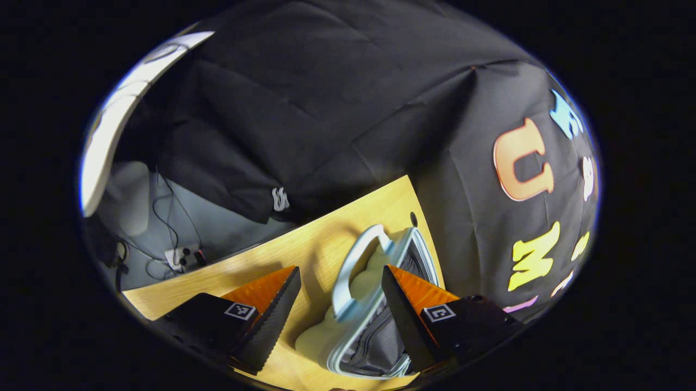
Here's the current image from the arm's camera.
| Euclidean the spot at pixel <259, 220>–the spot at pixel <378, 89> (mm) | 842 |
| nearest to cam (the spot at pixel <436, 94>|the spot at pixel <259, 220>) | spot at pixel <436, 94> |
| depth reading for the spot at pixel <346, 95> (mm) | 455 |
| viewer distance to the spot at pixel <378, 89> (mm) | 441 |
